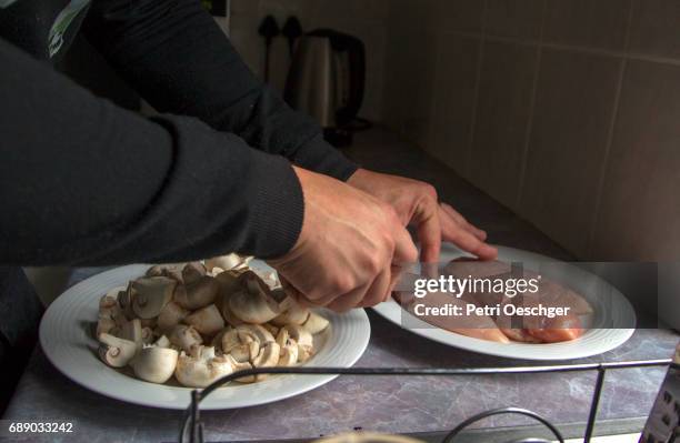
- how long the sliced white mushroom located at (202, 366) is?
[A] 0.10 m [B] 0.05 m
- B
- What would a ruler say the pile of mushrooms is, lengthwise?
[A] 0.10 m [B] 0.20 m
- B
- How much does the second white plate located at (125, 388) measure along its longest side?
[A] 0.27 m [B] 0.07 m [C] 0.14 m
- A
